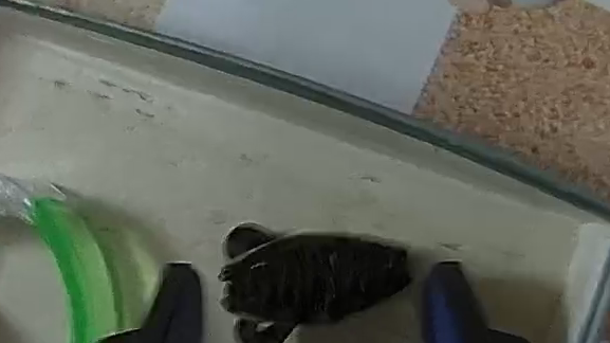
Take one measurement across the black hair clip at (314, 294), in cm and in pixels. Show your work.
True size ~ 3.2 cm
Edge pixels: (221, 285), (385, 301)
Size in the image = sqrt((385 - 221)**2 + (301 - 285)**2) = 165 px
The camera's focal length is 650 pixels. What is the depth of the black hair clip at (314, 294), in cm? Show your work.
Distance from the camera = focal length * true size / size in the image = 650 * 3.2 / 165 = 12.6 cm
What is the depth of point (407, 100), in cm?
14.1
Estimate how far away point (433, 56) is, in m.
0.141
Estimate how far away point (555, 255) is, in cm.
12.6
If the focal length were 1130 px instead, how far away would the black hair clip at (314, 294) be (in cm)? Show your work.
Distance from the camera = focal length * true size / size in the image = 1130 * 3.2 / 165 = 21.9 cm
